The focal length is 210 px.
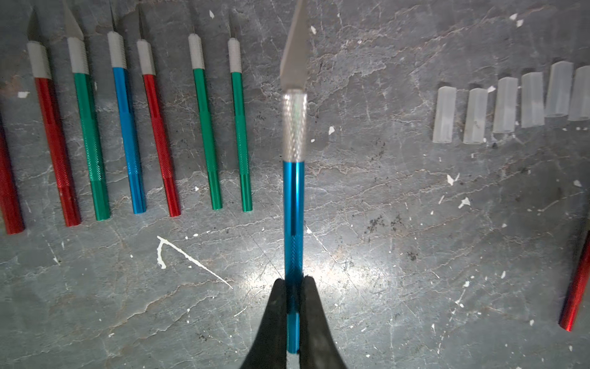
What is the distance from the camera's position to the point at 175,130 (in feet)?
0.495

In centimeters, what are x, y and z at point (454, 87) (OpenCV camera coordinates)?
(13.0, -6.7, 16.7)

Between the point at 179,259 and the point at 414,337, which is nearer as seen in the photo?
the point at 179,259

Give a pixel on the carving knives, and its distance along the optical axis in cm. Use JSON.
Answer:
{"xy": [91, 137], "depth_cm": 14.1}

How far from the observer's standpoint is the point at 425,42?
6.31 inches

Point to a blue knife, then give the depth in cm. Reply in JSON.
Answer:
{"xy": [294, 208], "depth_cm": 7.9}

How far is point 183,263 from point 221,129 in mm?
103

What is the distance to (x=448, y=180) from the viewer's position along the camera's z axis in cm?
17.6

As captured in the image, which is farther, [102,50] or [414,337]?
[414,337]

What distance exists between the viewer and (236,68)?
0.475 ft

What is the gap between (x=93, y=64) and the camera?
14.1 centimetres

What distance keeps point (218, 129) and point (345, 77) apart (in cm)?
10.2

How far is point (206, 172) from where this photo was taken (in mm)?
157

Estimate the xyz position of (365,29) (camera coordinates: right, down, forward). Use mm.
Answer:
(53, -102, 155)

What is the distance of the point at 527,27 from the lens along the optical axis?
16.7cm

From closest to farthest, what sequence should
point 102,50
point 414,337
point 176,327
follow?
point 102,50 < point 176,327 < point 414,337

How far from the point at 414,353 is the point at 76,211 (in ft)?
0.992

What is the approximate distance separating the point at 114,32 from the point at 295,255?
17.4 centimetres

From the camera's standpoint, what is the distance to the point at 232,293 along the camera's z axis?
17.0cm
